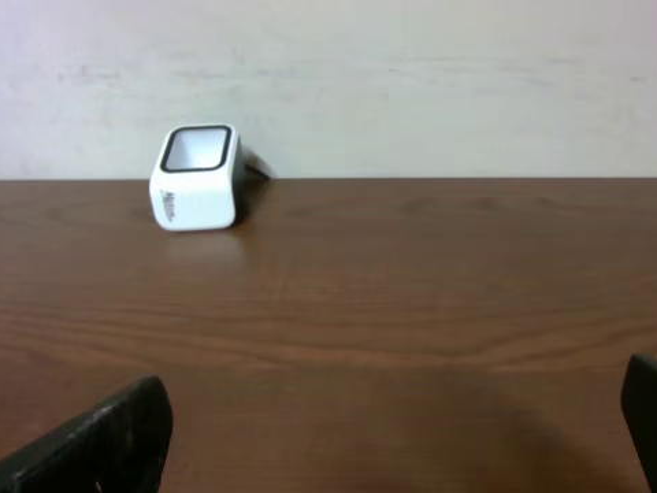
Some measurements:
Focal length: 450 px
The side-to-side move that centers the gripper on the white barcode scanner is 8in to the left.
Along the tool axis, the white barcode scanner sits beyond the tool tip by 15in.
